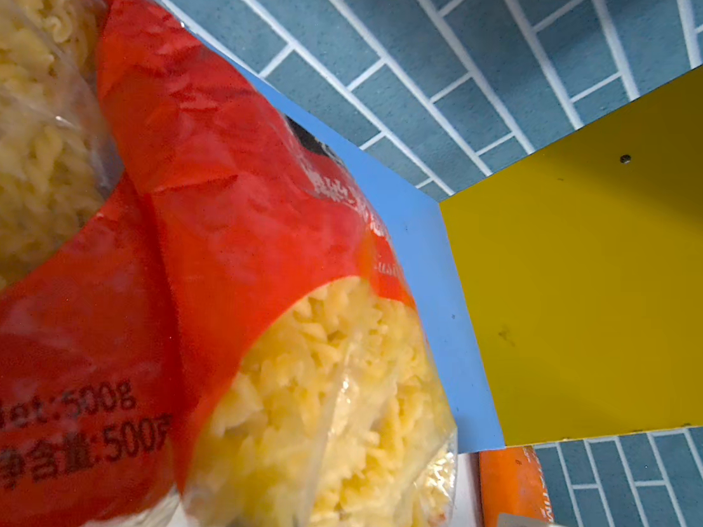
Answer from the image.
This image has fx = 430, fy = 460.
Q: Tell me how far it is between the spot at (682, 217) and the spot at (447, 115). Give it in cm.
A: 18.5 centimeters
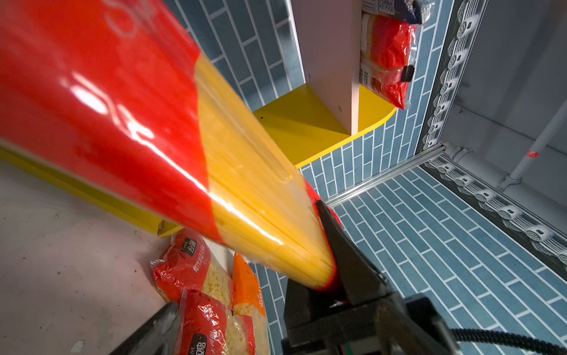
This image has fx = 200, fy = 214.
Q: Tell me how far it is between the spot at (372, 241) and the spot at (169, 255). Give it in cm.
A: 69.2 centimeters
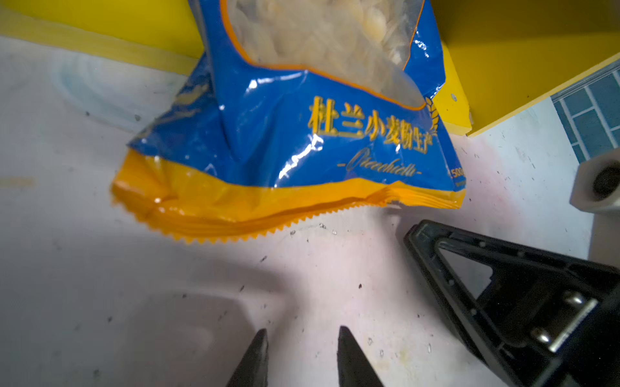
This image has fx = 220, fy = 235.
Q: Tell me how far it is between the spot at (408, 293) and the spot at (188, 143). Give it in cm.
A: 15.8 centimeters
